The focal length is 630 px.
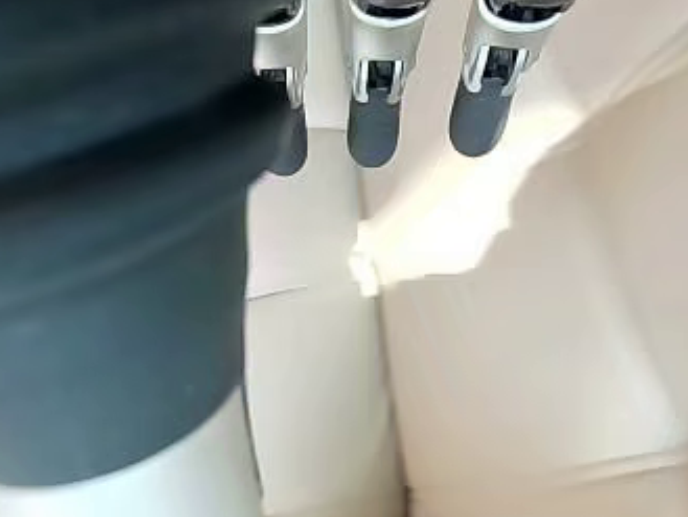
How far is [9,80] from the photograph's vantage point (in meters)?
0.050

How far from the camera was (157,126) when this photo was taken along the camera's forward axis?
6.1 centimetres

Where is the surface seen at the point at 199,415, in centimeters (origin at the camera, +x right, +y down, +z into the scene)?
(-1.9, 2.0, 8.3)

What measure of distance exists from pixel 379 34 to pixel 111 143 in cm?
10.4

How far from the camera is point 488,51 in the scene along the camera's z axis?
147 millimetres

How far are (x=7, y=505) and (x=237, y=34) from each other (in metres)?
0.066

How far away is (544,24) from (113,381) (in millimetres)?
115

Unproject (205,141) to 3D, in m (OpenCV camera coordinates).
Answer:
(-0.014, -0.012, 0.064)

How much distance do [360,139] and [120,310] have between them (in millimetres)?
144

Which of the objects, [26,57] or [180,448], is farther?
[180,448]

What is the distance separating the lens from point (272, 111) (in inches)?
2.75

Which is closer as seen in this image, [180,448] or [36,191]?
[36,191]

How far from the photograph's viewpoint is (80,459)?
0.077 m

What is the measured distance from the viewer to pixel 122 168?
0.196ft

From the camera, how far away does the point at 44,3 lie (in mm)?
48

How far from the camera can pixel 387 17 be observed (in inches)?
5.66

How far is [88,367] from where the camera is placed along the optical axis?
70mm

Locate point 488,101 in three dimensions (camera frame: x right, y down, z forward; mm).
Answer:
(38, -41, 165)

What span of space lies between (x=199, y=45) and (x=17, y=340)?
0.119ft
